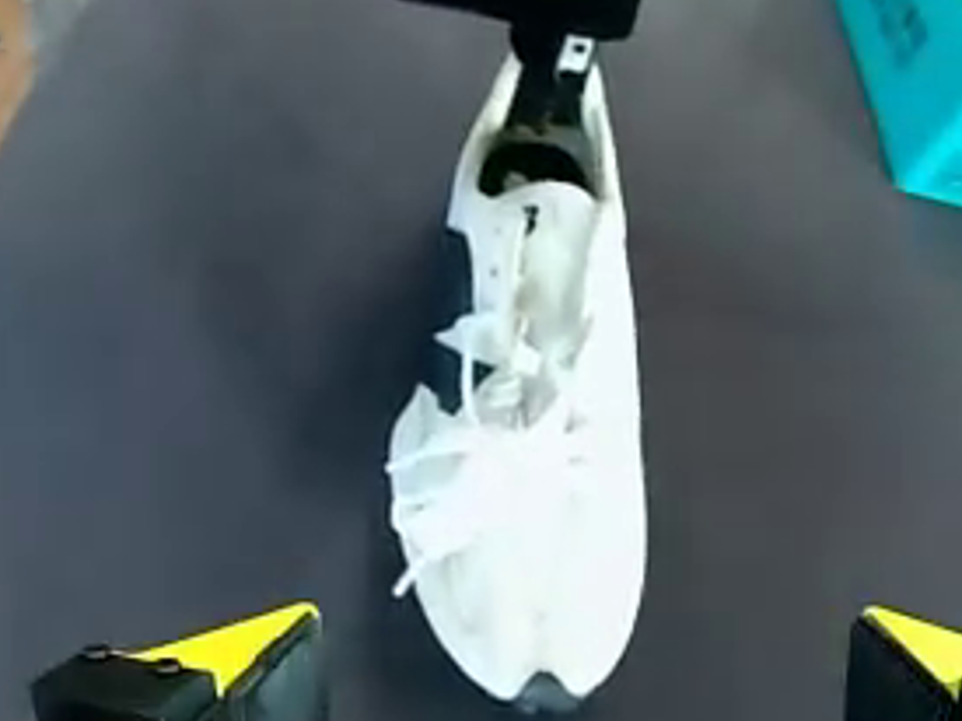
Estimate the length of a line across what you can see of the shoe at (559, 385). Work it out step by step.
Physical size ≈ 8.8 cm
Edges: (421, 385), (634, 385)
Size in the image = 634 − 421 = 213 px
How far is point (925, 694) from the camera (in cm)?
8.5
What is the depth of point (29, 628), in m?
0.262
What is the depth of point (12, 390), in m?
0.309
